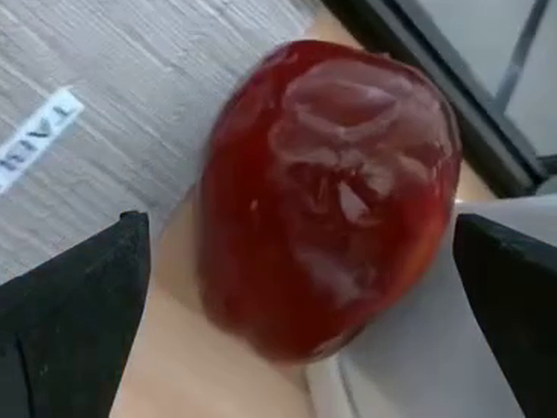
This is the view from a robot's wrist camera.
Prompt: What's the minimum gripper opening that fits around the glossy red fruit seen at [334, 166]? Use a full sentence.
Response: Edge to edge, the glossy red fruit seen at [334, 166] spans 7.4 centimetres.

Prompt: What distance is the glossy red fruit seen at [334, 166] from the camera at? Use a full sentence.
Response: From where the picture was taken, the glossy red fruit seen at [334, 166] is about 13.7 centimetres away.

